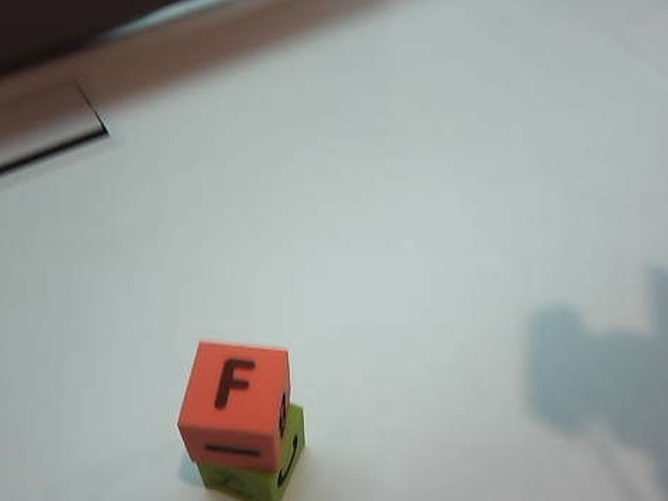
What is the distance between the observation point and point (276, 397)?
1.116 feet

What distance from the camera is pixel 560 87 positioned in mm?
676

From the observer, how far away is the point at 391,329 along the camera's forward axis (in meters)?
0.489

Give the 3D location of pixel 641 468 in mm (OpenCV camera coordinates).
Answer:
(198, 141, 424)

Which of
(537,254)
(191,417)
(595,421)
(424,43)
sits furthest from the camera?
(424,43)

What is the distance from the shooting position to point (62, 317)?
49.1 centimetres

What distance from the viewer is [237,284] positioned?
513 millimetres

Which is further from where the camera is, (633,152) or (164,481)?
(633,152)

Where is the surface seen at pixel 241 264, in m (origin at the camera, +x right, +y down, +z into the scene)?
(-0.075, 0.012, 0.526)

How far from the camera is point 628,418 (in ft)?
1.464

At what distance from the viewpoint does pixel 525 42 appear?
0.725m

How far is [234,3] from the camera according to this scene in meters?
0.770

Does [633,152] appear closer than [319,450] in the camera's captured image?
No

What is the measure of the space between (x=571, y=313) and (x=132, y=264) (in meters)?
0.348

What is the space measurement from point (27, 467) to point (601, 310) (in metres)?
0.425

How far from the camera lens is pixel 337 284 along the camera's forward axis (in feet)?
1.687

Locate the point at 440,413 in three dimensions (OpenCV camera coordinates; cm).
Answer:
(7.3, 11.2, 44.6)

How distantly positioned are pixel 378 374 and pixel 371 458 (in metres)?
0.063

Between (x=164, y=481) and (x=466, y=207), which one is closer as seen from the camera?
(x=164, y=481)

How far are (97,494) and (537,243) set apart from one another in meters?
0.384

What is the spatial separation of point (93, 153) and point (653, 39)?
23.67 inches

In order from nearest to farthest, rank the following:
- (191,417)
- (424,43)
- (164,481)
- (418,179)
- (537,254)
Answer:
1. (191,417)
2. (164,481)
3. (537,254)
4. (418,179)
5. (424,43)

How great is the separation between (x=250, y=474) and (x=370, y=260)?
21.8cm
